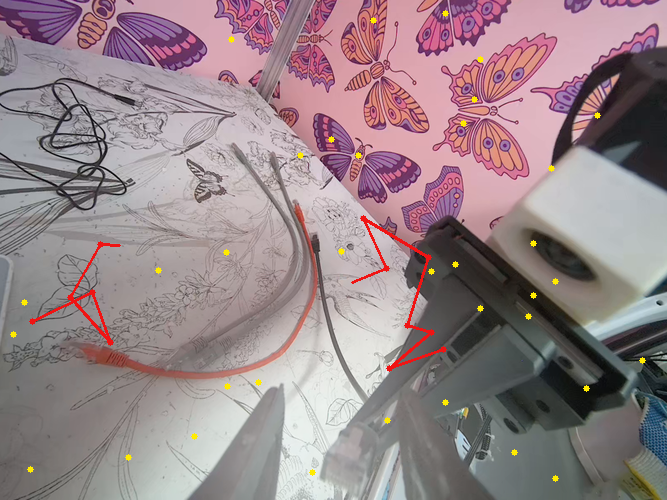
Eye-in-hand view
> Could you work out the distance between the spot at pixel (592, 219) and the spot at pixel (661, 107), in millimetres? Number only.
29
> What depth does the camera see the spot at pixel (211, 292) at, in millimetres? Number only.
340
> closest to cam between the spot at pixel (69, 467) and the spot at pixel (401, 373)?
spot at pixel (401, 373)
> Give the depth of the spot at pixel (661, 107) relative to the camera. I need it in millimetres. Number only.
61
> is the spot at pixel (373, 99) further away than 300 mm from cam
yes
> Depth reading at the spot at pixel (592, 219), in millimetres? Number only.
61
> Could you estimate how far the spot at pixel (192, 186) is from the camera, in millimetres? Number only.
427
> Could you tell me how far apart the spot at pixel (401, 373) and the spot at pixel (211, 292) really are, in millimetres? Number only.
279
